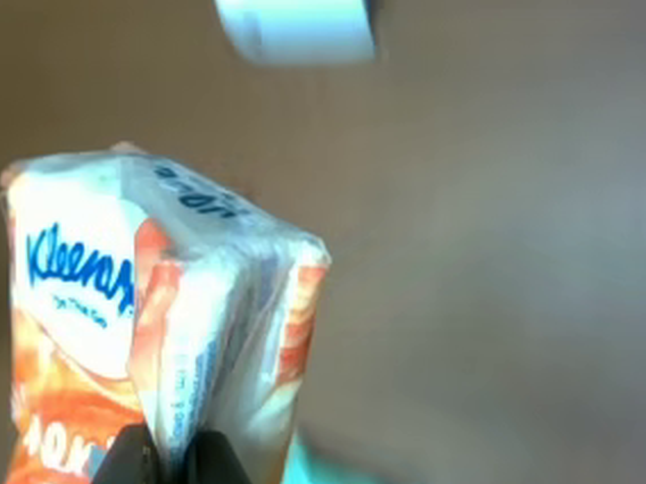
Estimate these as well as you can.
<question>Is the point at x=105, y=360 or the point at x=515, y=42 the nearer one?</question>
<answer>The point at x=105, y=360.</answer>
<question>Estimate how far from the lens the point at x=412, y=146 is.</question>
<answer>440 millimetres.</answer>
<question>The point at x=262, y=171 is how far from the camera?</question>
<answer>466 millimetres.</answer>
<question>Estimate how far the point at x=262, y=171 lies from the point at x=412, y=146 in the physical scene.</question>
<answer>93 millimetres.</answer>
<question>Please report the distance between the lens and the point at x=83, y=64.</question>
<answer>518 millimetres.</answer>
<question>At what distance from the camera does the point at x=560, y=419 appear?</question>
<answer>405 millimetres.</answer>
<question>What's the range from the camera to the point at x=296, y=248?</question>
<answer>104 millimetres.</answer>
